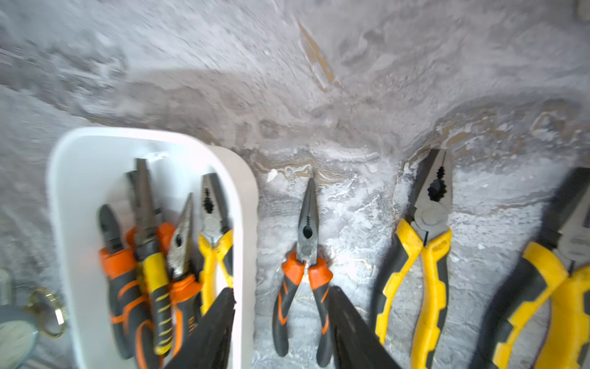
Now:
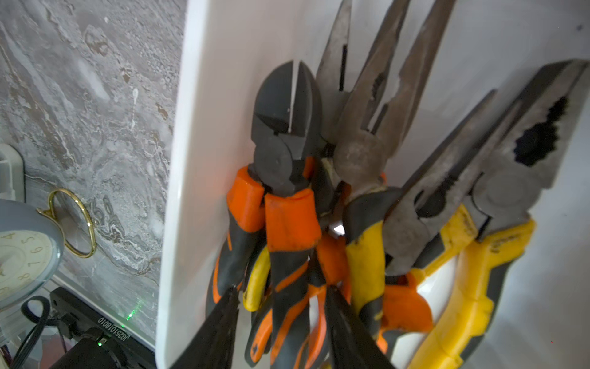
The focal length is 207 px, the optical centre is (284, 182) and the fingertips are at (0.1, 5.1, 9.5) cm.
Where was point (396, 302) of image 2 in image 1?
[176, 289]
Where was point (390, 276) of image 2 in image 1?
[176, 277]
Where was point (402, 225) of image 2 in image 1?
[173, 253]
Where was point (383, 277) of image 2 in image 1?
[165, 278]
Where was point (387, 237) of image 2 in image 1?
[169, 260]
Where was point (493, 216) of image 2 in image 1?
[213, 236]
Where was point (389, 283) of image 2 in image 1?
[177, 282]
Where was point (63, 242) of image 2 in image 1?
[40, 328]
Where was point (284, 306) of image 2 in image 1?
[123, 305]
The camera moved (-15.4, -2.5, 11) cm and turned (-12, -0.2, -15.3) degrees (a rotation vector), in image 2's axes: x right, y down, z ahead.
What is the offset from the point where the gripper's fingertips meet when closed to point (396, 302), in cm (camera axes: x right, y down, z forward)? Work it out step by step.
In image 1: (176, 289)
Lens distortion: small
With the camera's turn undone = (176, 289) rotated by (12, 0.2, 15.3) degrees = (167, 210)
Shift in x = 167 - 396 = -229 px
Pixels from centre = 167 - 284 = -117 px
Depth = (focal length * move right - pixels from centre * move ahead) / shift = (207 * (-15.4) - (-117) * 11) / (-229) = (-3187.8 - (-1287)) / (-229) = -1900.8 / (-229) = 8.3 cm
Right of the camera ≈ 4.5 cm
Down from the camera ≈ 4.5 cm
Offset = (right, down, depth) - fingertips = (4.5, 4.5, 8.3) - (0.1, 5.1, 9.5) = (4.4, -0.6, -1.2) cm
Between the fingers? maybe
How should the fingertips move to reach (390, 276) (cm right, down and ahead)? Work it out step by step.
In image 1: (176, 277)
Lens distortion: small
With the camera's turn undone = (176, 277) rotated by (12, 0.2, 15.3) degrees = (168, 200)
Shift in x = 168 - 390 = -222 px
Pixels from centre = 168 - 284 = -116 px
Depth = (focal length * move right - pixels from centre * move ahead) / shift = (207 * (-15.4) - (-116) * 11) / (-222) = (-3187.8 - (-1276)) / (-222) = -1911.8 / (-222) = 8.6 cm
Right of the camera ≈ 4.4 cm
Down from the camera ≈ 3.7 cm
Offset = (right, down, depth) - fingertips = (4.4, 3.7, 8.6) - (0.1, 5.1, 9.5) = (4.3, -1.4, -0.9) cm
Between the fingers? maybe
